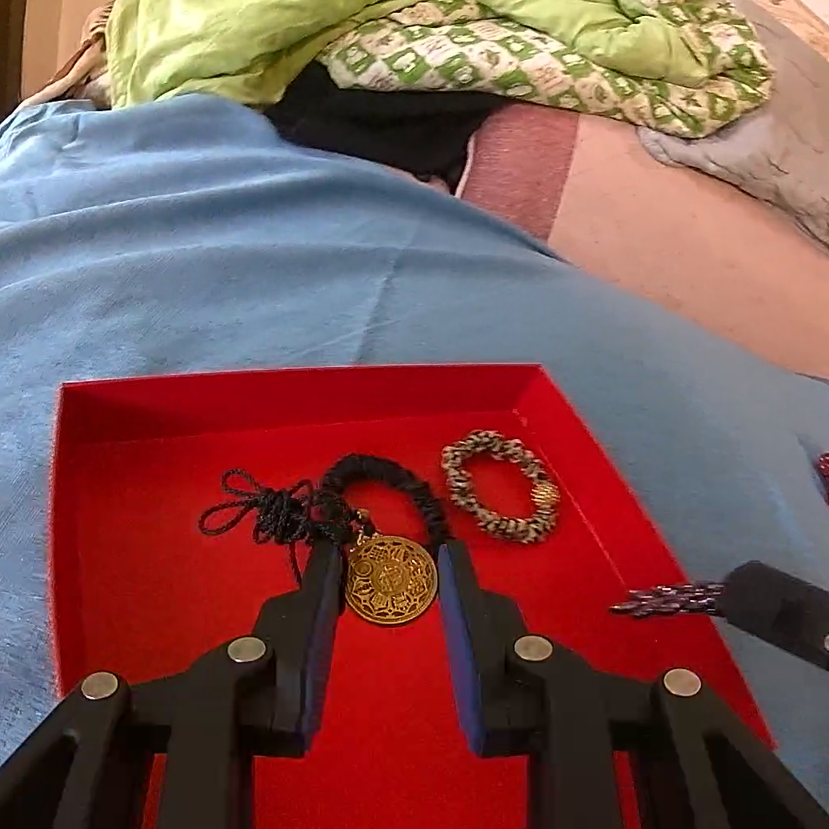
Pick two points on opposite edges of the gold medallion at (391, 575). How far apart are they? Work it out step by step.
Real size ≈ 2.4 cm
Edge pixels: (389, 627), (393, 535)
Apparent size = √((393 − 389)² + (627 − 535)²) = 92 px
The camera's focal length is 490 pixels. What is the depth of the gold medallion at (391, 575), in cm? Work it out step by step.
Distance = focal length × real size / apparent size = 490 × 2.4 / 92 = 12.8 cm
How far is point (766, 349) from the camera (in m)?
0.547
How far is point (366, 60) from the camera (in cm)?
43.3
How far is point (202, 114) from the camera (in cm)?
39.9
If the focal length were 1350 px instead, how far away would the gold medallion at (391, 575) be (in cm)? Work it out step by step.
Distance = focal length × real size / apparent size = 1350 × 2.4 / 92 = 35.2 cm
